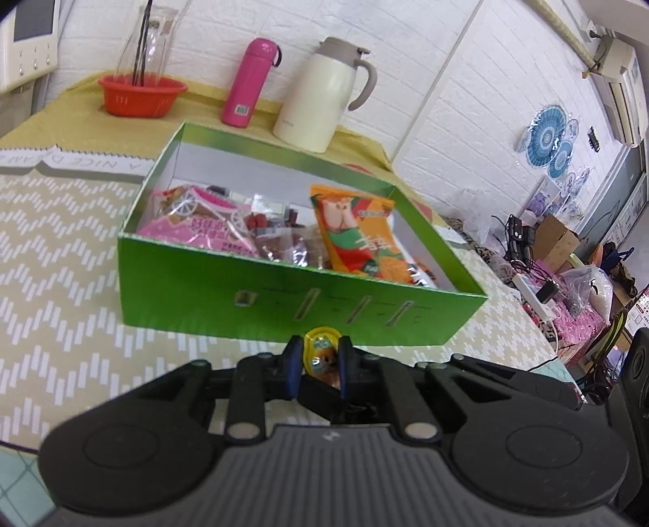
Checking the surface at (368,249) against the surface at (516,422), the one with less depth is the surface at (516,422).
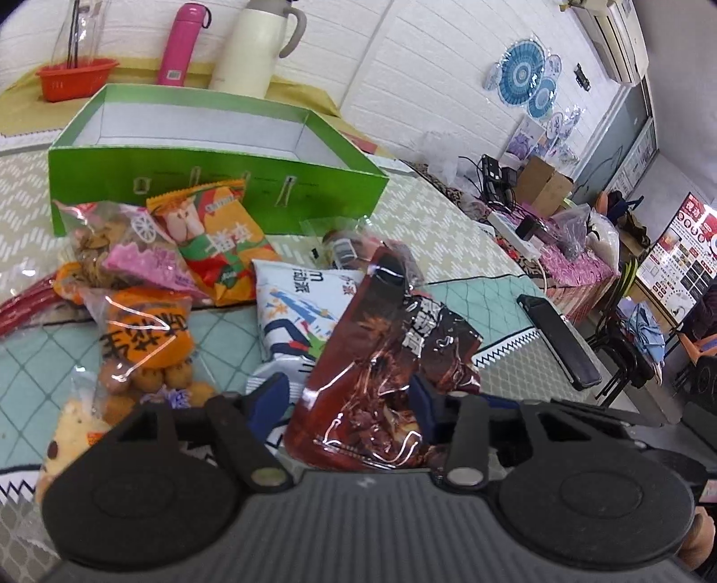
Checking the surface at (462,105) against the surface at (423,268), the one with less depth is the surface at (423,268).
